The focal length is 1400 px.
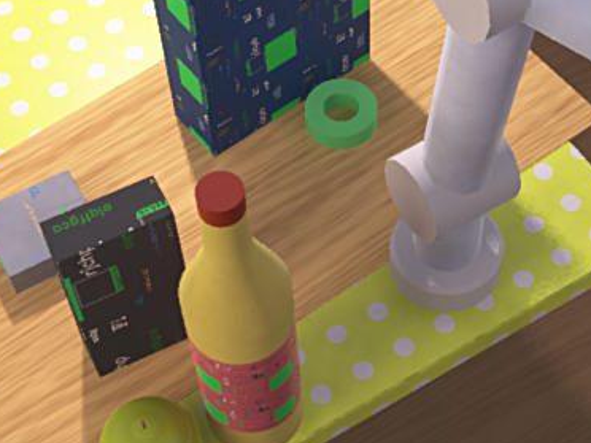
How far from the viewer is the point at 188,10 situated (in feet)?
3.507

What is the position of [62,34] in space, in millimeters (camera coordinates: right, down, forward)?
(-216, -174, 1310)

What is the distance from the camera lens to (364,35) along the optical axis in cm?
124.3

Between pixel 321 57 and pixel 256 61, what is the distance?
81mm

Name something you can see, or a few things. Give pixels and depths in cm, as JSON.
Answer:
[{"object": "bottle", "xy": [240, 326], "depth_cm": 90.7}, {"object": "box", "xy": [23, 231], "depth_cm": 115.7}]

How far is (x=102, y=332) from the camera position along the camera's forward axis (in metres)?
1.058

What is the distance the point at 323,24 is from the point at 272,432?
35.9 centimetres

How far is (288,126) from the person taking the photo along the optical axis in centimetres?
123.8

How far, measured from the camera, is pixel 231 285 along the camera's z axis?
888 mm

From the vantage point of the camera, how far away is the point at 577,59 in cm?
242.6

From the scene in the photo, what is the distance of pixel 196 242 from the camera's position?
3.857 ft

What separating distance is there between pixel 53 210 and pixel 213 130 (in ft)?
0.494

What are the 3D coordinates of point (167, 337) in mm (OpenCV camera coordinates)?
(-101, 92, 1108)

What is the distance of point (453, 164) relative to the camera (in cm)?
97.6
